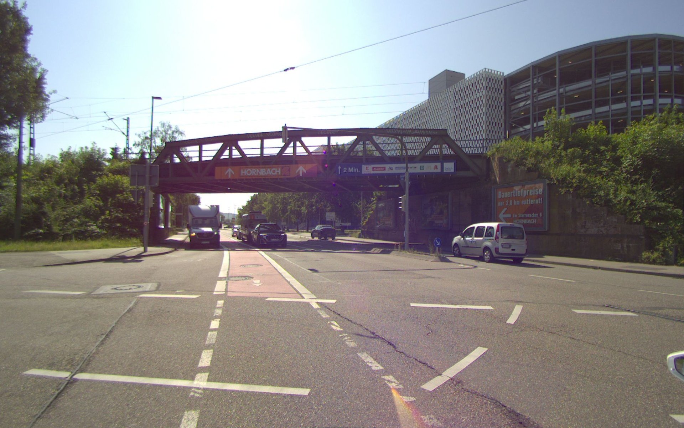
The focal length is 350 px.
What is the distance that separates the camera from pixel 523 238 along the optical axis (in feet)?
50.3

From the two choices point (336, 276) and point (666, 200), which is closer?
point (336, 276)

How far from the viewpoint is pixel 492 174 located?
24.1 metres

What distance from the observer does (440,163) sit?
2571 cm

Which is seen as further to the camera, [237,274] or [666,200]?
[666,200]

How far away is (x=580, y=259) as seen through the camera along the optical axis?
1578 centimetres

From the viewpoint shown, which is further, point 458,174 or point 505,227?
point 458,174

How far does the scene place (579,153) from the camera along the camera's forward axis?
827 inches

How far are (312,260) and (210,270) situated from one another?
4.42 meters

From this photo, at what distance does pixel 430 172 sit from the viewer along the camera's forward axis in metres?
26.3

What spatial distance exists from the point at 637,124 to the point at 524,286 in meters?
17.7

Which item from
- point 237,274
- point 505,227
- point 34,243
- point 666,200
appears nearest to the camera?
point 237,274

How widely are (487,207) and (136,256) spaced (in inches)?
830

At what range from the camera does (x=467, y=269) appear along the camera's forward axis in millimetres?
12045

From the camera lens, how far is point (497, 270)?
11.9 m

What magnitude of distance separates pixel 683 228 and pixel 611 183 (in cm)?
382

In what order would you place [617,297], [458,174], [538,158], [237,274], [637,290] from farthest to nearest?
[458,174], [538,158], [237,274], [637,290], [617,297]

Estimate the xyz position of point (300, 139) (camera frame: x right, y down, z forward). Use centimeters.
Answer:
(-363, -599, 2858)

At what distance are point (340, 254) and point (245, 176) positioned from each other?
15.3m

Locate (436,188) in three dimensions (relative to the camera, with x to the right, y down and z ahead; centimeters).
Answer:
(813, -239, 3083)

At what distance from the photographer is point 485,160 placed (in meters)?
26.2

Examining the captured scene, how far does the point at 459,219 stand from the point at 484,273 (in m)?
15.9

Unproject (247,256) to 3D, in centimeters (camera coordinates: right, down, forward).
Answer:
(-436, 174, 1574)
